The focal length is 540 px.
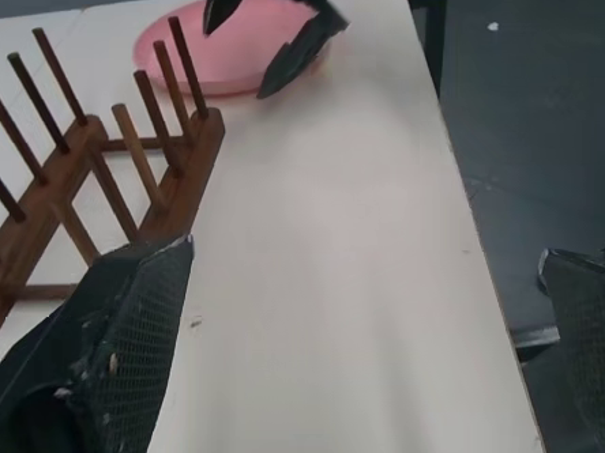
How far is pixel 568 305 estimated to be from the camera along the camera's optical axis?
92mm

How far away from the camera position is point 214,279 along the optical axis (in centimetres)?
31.5

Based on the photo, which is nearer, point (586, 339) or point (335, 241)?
point (586, 339)

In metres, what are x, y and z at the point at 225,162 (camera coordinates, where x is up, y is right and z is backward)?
(0.046, -0.055, -0.393)

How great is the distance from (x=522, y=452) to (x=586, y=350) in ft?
0.516

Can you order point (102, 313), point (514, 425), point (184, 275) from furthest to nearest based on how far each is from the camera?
point (514, 425), point (184, 275), point (102, 313)

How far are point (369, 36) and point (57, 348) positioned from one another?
480 mm

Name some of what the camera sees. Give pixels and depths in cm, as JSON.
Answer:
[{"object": "rack", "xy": [60, 176], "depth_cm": 38.0}]

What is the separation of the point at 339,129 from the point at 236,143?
3.07 inches

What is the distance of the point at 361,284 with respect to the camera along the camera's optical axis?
294 millimetres

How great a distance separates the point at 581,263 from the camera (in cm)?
8.9

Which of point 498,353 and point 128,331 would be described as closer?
point 128,331

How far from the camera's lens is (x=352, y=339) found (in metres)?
0.270

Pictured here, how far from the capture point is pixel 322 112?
1.374ft

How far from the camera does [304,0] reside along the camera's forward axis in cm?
37.3

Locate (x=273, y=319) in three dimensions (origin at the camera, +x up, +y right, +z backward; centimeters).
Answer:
(-4.9, -1.5, -28.8)

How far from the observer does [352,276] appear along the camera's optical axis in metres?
0.300

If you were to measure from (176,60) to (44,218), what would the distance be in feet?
0.706
